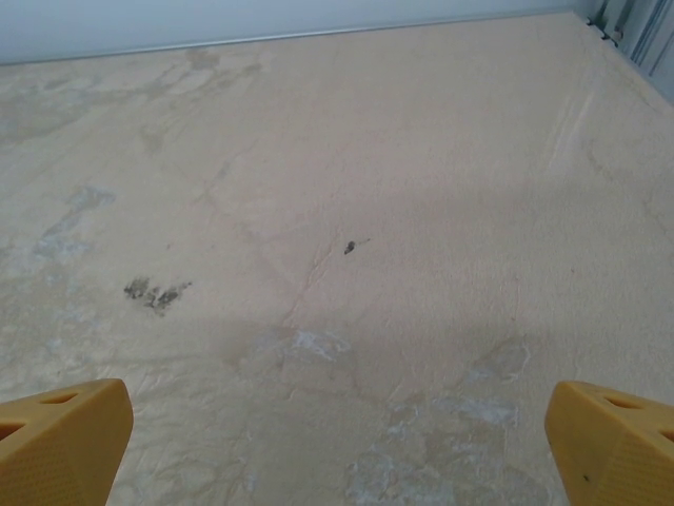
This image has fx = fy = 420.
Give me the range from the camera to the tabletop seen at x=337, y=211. 9.0 in.
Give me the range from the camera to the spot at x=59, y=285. 8.3 in.
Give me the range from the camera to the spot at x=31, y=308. 7.9 in.
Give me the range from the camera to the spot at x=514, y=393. 6.3 in.
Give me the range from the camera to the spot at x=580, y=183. 9.1 in.
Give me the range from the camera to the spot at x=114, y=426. 3.5 in.
